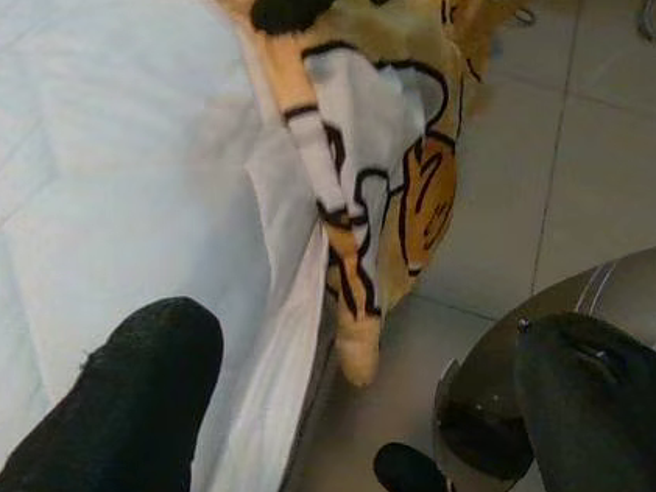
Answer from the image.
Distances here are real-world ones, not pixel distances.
If I drew a straight line from the point at (552, 321) to the point at (310, 196), how long would it be?
=> 8.9 inches
The point at (363, 324) is how far from the point at (532, 333)?
=> 10.1 inches
Where along the depth axis is the point at (433, 229), counting from the camera?
=> 20.4 inches
Quick sanity check: the point at (363, 324) more than 30 inches out from the camera?
=> no
Does the point at (532, 333) lie beyond 6.4 inches of the camera?
=> no
